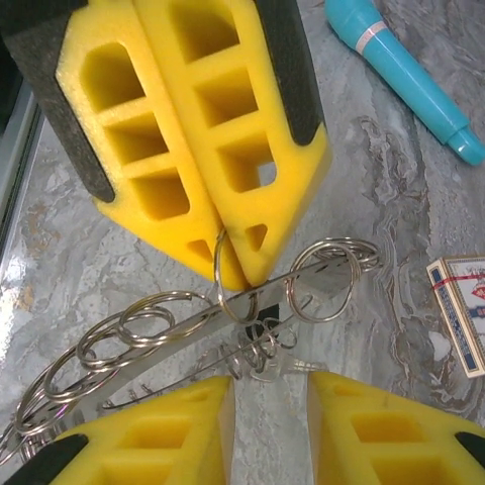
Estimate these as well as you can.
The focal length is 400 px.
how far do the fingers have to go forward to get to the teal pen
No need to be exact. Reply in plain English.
Looks like 393 millimetres.
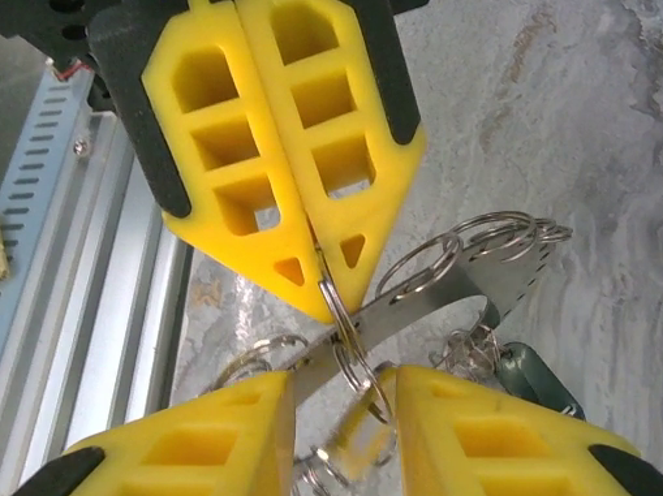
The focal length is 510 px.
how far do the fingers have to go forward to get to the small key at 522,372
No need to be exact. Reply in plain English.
Looks like 100 millimetres.
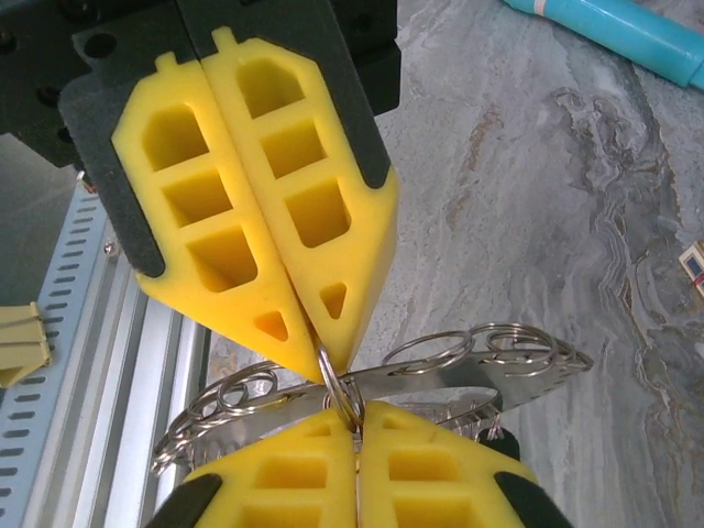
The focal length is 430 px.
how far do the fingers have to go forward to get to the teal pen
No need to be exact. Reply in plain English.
Looks like 278 millimetres.
